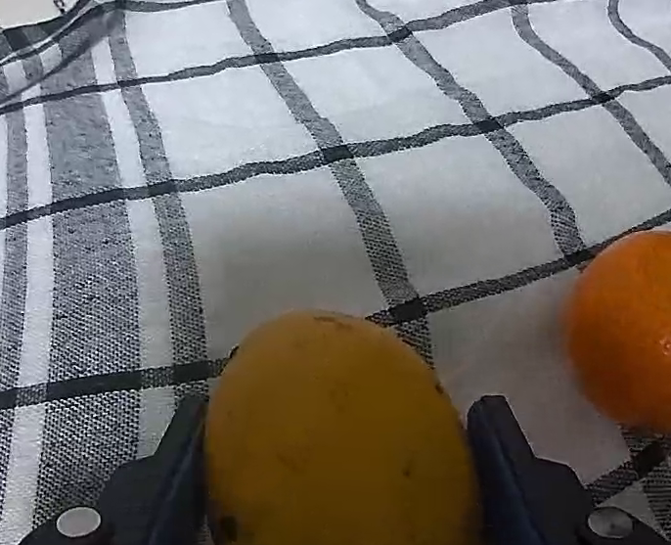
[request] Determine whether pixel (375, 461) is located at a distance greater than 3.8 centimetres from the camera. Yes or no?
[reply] yes
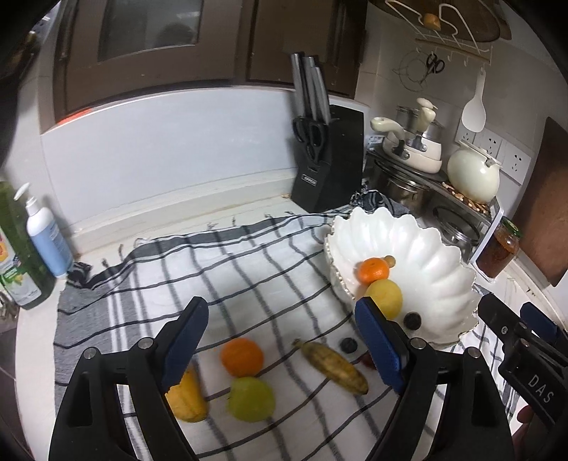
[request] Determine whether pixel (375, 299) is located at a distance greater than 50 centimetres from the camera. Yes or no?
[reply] no
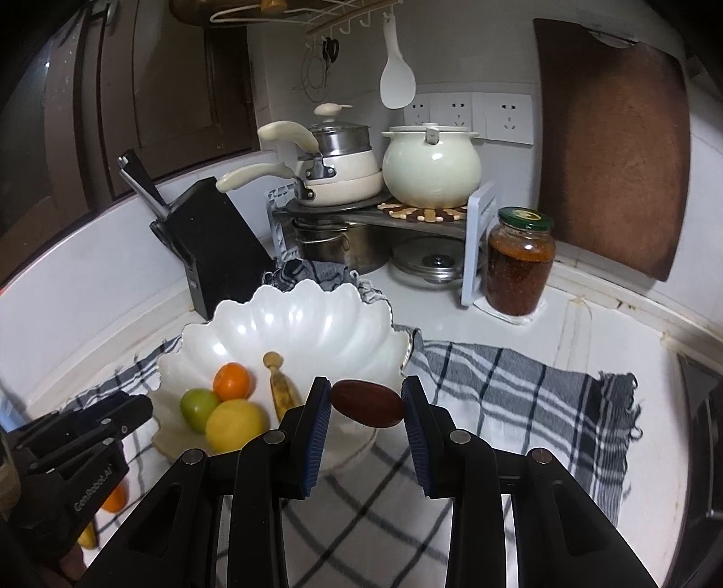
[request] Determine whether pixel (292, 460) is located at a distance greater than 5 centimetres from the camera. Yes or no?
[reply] yes
